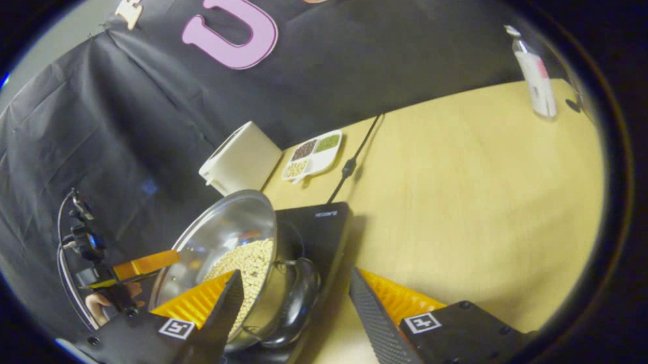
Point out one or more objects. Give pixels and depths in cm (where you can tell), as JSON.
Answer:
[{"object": "pot", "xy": [230, 236], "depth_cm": 29.7}, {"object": "bottle", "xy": [534, 75]}, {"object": "cooktop", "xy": [324, 222], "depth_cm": 26.3}]

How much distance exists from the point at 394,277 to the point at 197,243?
0.306m

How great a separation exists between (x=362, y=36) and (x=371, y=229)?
1.391ft

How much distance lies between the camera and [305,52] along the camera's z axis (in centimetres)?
40.7

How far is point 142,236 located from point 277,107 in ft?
2.372

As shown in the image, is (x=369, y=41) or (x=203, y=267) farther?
(x=369, y=41)

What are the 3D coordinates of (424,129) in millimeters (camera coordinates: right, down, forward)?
(194, -112, 360)

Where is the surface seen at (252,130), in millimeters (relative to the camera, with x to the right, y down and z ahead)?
(-205, -174, 574)

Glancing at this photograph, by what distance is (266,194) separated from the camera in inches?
21.04

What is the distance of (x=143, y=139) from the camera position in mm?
580

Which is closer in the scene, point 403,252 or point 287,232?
point 403,252

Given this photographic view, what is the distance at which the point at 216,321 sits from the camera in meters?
0.070

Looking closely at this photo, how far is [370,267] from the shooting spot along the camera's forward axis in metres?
0.233

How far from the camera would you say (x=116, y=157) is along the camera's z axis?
0.488 meters

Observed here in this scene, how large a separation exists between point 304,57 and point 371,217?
0.425 m

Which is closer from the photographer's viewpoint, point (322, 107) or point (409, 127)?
point (409, 127)

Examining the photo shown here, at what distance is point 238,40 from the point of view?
40.5cm

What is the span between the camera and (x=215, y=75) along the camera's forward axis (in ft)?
1.705
